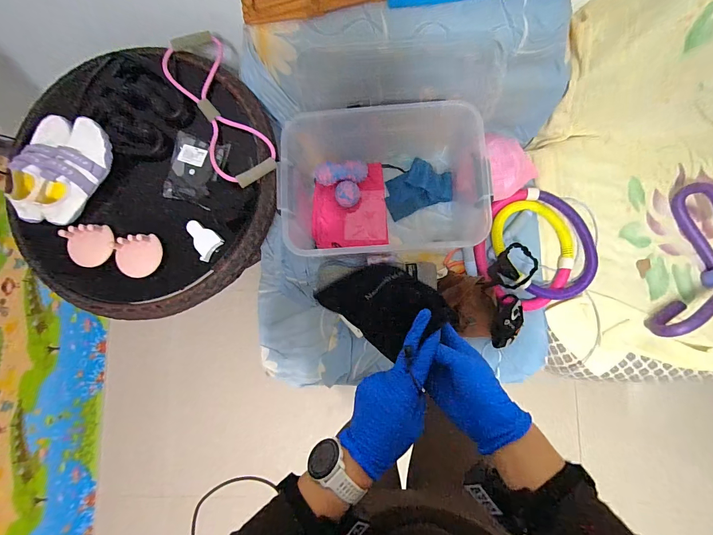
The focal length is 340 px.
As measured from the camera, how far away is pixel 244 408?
1516mm

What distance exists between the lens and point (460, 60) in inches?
29.53

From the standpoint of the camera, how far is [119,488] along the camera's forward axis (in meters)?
1.28

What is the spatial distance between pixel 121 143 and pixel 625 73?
1.14 meters

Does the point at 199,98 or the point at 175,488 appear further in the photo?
the point at 175,488

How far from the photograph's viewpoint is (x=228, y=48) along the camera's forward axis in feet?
3.07

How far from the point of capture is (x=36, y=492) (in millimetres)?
1224

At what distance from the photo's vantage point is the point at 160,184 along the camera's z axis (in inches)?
29.92

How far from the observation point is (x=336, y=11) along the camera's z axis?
68.7 cm

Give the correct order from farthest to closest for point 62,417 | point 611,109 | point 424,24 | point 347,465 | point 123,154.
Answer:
point 62,417 > point 611,109 > point 123,154 > point 424,24 > point 347,465

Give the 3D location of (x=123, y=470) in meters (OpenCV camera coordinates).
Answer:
(-0.874, 0.761, 1.292)

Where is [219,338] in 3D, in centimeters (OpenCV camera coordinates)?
(-58.8, 30.2, 147.5)

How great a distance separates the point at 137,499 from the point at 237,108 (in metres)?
1.45

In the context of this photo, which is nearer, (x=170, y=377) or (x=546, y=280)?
(x=546, y=280)

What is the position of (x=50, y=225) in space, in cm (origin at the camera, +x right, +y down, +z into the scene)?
(-66.8, -9.1, 75.1)

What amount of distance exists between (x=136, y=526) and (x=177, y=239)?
1.24m

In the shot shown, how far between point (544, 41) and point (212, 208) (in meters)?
0.78

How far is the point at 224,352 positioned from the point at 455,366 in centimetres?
132.5

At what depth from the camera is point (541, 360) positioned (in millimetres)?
922

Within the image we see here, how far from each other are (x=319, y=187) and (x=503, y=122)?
0.54 meters

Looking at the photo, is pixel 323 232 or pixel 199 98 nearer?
pixel 199 98

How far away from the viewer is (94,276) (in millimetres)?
769

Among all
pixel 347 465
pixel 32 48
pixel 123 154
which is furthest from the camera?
pixel 32 48
